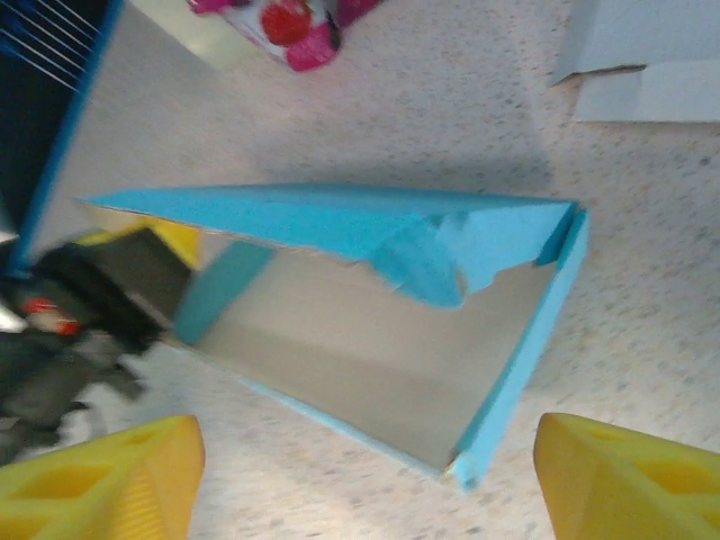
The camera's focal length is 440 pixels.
- Tell me the sideways distance I'd have to cover to line up with the paper box near x=313, y=267. [centimetres] Format: JSON Use signs: + is right.
- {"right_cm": -3.5}
- By how much should the gripper move forward to bring its tips level with the paper box near x=313, y=267? [centimetres] Format: JSON
- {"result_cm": 20.3}
